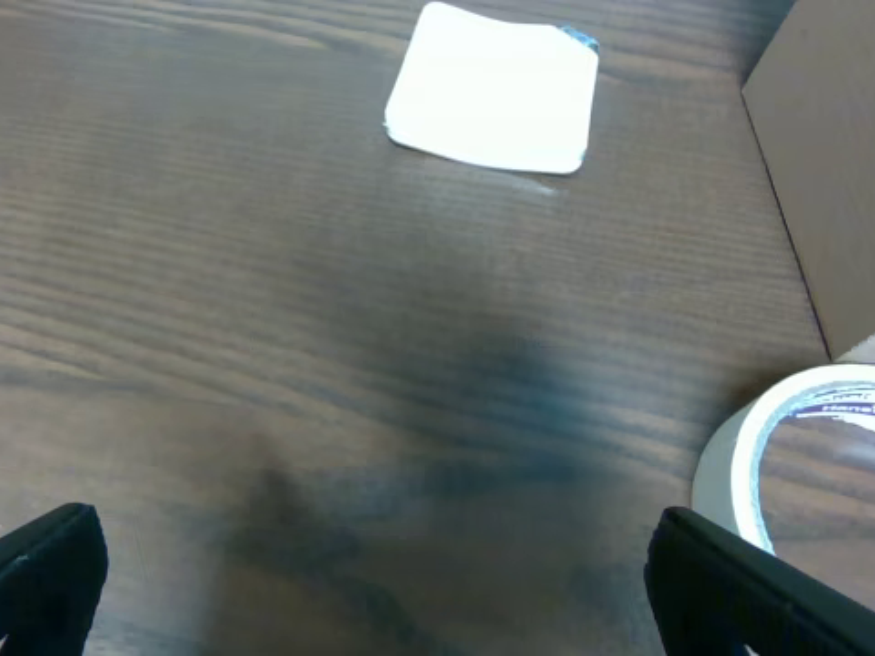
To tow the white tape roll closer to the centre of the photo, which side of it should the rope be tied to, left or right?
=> left
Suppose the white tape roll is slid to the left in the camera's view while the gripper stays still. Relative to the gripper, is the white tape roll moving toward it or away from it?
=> toward it
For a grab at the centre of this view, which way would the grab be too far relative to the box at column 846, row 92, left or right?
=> left
